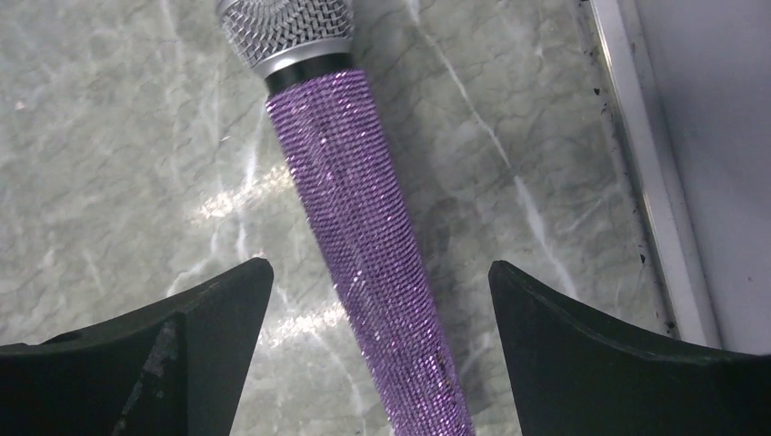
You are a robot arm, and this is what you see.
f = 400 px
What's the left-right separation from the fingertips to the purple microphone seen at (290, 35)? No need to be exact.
Left 3cm.
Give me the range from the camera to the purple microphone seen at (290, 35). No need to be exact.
About 13cm.
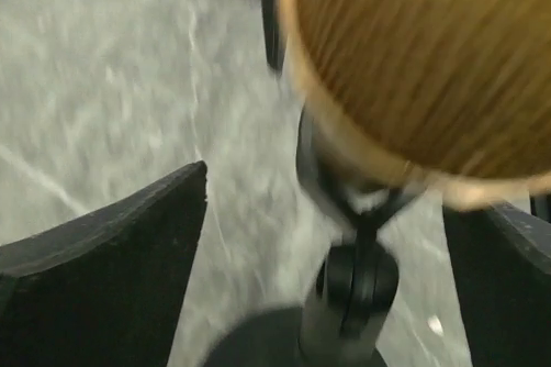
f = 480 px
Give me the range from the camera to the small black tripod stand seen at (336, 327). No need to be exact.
About 12cm.
